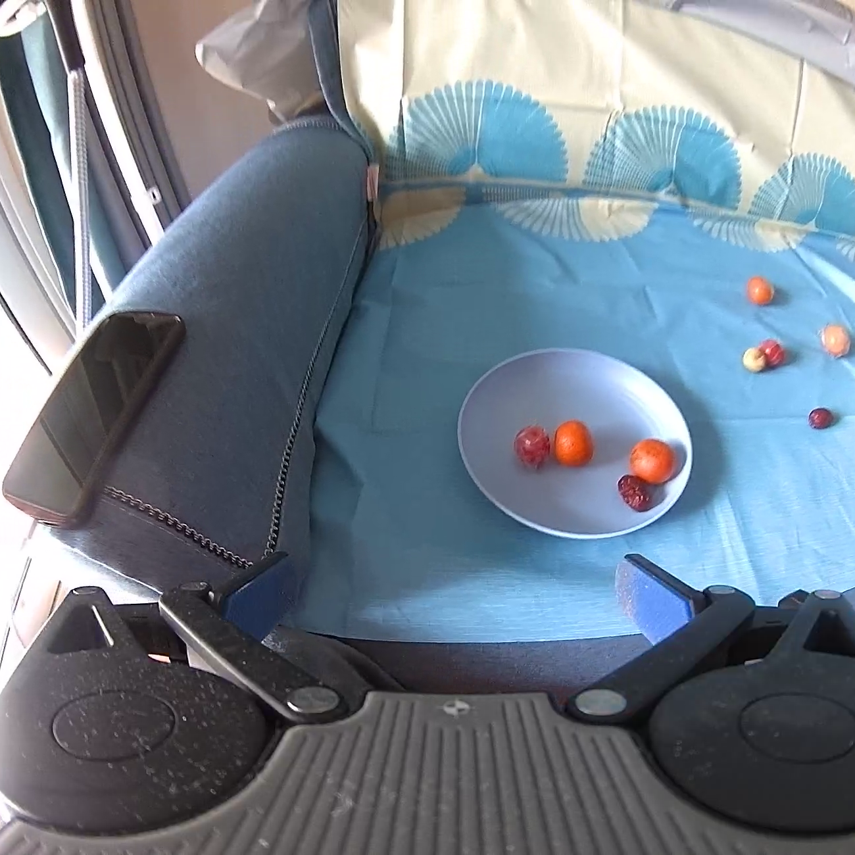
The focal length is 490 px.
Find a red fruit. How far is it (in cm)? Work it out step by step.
Location: (636, 494)
Edges: (618, 481), (652, 504)
Size in the image = √((652 - 618)² + (504 - 481)²) = 41 px
Actual size ≈ 3.2 cm
Distance = focal length × actual size / size in the image = 490 × 3.2 / 41 = 38.2 cm
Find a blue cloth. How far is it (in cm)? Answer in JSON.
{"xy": [782, 506], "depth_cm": 36.4}
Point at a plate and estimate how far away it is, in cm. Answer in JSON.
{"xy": [541, 387], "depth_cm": 44.5}
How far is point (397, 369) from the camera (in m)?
0.483
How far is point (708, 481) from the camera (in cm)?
38.6
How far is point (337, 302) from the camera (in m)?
0.505
